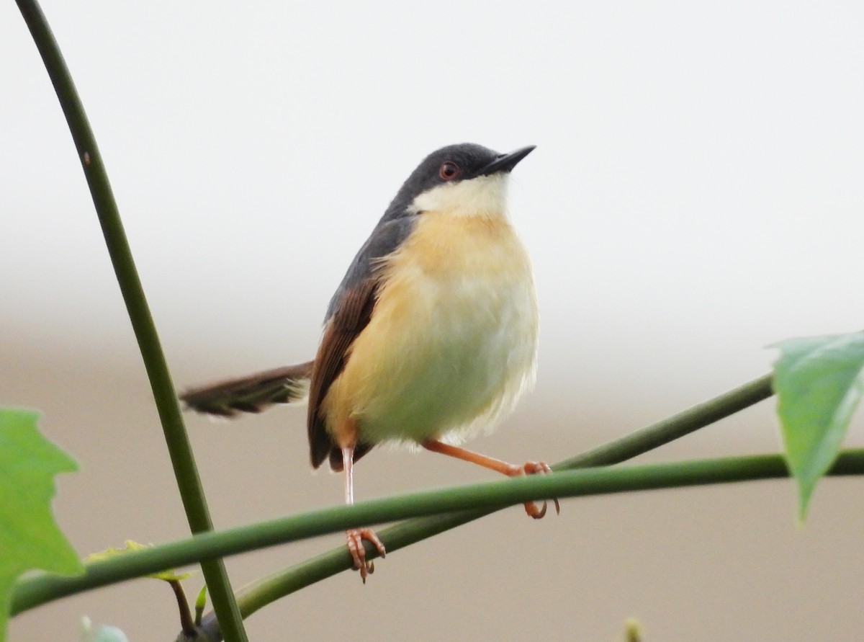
Let me know the depth of the small bird at (416, 330).
A) 29.1 centimetres
B) 13.9 centimetres
Answer:
A)
Estimate the distance from the camera to the point at (432, 287).
A) 8.3 centimetres
B) 15.6 centimetres
C) 55.3 centimetres
D) 29.4 centimetres
Answer:
D)
I want to know how far the point at (351, 442) is from the camera.
A) 31.6 centimetres
B) 17.6 centimetres
Answer:
A)
Can you measure the point at (497, 166) to the small bird at (416, 330)?
A) 2.2 centimetres
B) 3.7 centimetres
C) 6.2 centimetres
D) 1.3 centimetres
Answer:
C)
